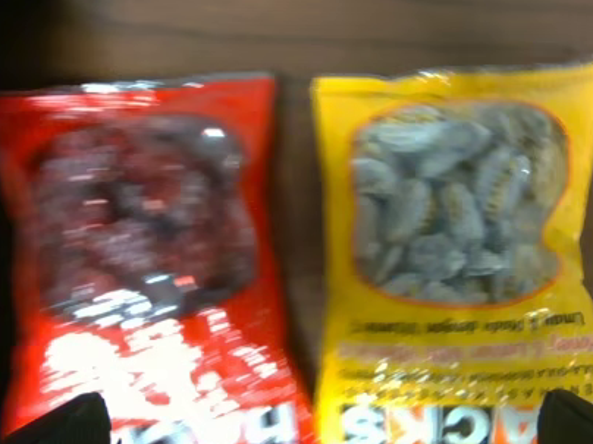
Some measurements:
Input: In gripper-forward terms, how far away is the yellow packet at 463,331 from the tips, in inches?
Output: 2.5 in
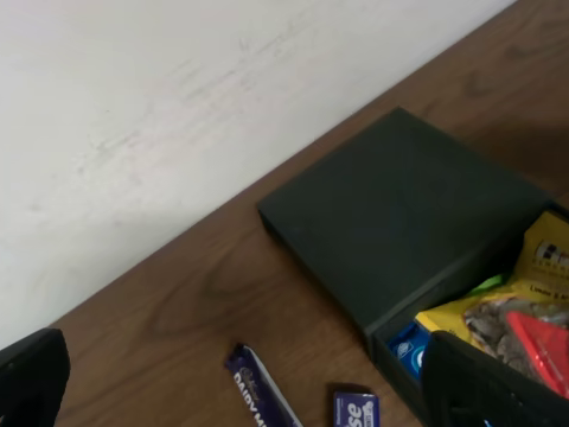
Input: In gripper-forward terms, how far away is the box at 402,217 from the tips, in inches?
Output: 9.9 in
